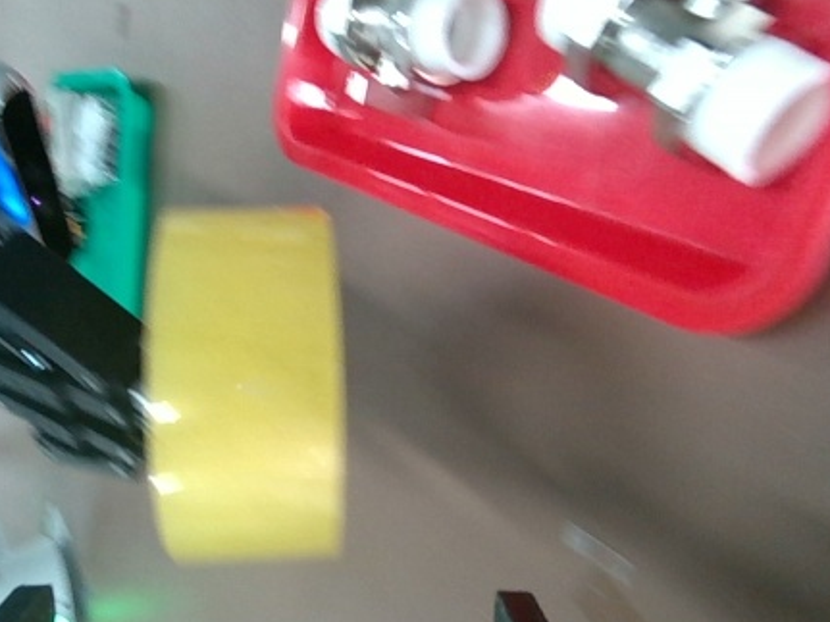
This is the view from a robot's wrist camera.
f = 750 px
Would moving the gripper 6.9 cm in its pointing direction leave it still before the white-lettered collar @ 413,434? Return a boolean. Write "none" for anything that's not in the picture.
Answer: none
Where in the image can you see the tape? Write "none" for anything that's not in the picture.
Answer: 249,382
